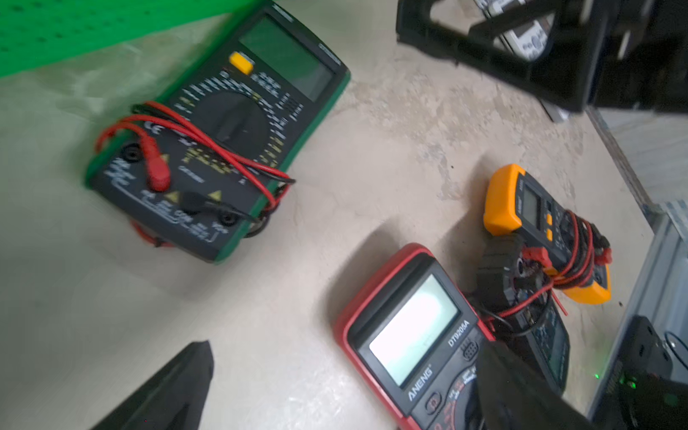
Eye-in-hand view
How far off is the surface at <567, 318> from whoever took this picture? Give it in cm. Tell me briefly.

30.3 centimeters, roughly.

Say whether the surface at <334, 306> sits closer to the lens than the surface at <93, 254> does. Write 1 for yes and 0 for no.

0

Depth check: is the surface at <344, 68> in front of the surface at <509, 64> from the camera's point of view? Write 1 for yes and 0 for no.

0

